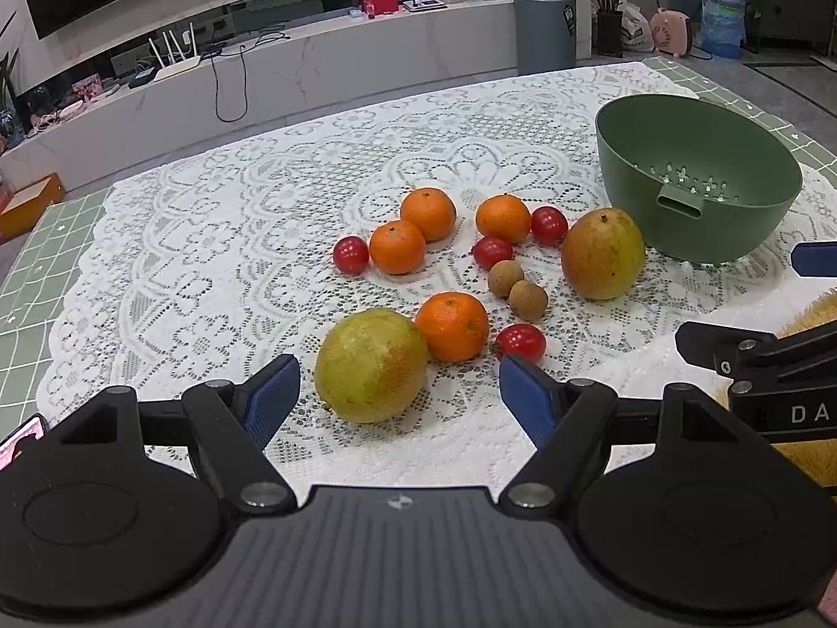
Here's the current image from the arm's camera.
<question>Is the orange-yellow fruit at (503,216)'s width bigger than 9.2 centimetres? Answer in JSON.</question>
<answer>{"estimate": false}</answer>
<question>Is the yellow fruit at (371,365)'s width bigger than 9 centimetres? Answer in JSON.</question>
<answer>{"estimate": false}</answer>
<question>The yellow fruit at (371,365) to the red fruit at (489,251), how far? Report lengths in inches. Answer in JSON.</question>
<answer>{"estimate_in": 5.8}</answer>
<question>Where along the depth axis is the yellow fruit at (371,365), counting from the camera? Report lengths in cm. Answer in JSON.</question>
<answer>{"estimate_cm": 24.0}</answer>
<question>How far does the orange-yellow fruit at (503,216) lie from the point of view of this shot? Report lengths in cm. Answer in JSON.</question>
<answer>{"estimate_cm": 35.1}</answer>
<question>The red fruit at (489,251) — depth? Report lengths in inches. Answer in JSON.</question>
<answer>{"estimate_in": 13.5}</answer>
